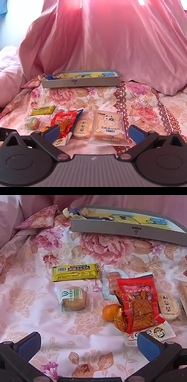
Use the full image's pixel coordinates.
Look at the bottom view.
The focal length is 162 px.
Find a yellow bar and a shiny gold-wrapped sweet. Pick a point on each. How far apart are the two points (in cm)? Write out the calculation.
Yellow bar: pixel (76, 272), depth ≈ 37.2 cm
Shiny gold-wrapped sweet: pixel (120, 319), depth ≈ 27.2 cm
Offset in the image plane ≈ 12.5 cm
Depth offset = 37.2 - 27.2 = 10.0 cm
Total distance = √(offset in the image plane² + depth offset²) = √(12.5² + 10.0²) = 16.0 cm
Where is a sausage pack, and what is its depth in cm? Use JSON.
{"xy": [112, 284], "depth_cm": 35.1}
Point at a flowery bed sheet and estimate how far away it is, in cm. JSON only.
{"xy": [18, 267], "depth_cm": 40.1}
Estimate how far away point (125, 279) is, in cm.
33.4
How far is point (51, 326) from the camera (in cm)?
27.2
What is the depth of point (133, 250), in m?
0.408
